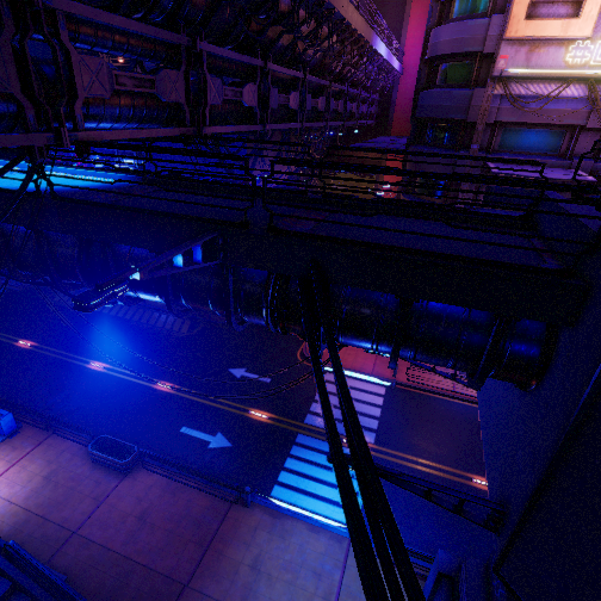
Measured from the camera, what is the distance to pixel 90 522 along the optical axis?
14.4 meters

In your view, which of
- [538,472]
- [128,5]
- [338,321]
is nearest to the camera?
[538,472]

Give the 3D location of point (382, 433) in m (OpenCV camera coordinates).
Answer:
(4.31, 7.12, 20.32)

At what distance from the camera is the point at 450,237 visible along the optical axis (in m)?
6.14

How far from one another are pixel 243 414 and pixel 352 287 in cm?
1553

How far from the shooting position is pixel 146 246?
7.76 m

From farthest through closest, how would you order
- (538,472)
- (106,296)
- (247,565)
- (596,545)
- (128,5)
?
(247,565), (128,5), (538,472), (596,545), (106,296)

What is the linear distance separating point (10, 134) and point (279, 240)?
492 cm

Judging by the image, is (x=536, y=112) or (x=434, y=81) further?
(x=434, y=81)

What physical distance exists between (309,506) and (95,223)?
1410 cm

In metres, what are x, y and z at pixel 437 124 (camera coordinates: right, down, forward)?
(7.92, -10.24, 23.13)

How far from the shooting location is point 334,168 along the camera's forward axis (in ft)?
20.4

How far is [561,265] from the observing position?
6710mm

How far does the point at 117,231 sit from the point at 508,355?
784 centimetres

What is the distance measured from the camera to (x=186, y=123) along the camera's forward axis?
1101 cm

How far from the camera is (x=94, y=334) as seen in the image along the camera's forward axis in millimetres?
26913

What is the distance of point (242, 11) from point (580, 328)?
13.2 m

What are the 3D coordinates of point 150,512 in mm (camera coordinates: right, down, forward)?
(-6154, 8690, 15054)

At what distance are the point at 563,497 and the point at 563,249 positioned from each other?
4070mm

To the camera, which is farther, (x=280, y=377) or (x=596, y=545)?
(x=280, y=377)

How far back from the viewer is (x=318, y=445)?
1922cm

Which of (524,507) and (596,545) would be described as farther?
(524,507)

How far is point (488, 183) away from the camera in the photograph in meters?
5.64
